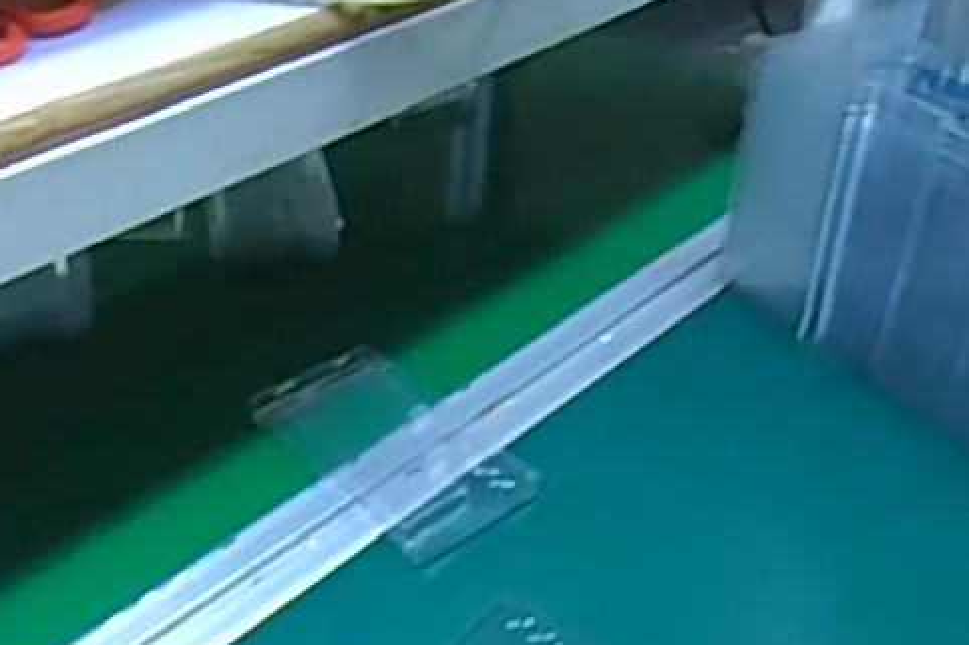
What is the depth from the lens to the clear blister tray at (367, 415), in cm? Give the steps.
Opposite edges: (308, 369), (488, 529)
Real size parallel to the image plane ≈ 11.4 cm
Apparent size = sqrt((488 - 308)^2 + (529 - 369)^2) = 241 px
Focal length ≈ 1220 px
Distance from the camera = focal length * real size / apparent size = 1220 * 11.4 / 241 = 57.7 cm
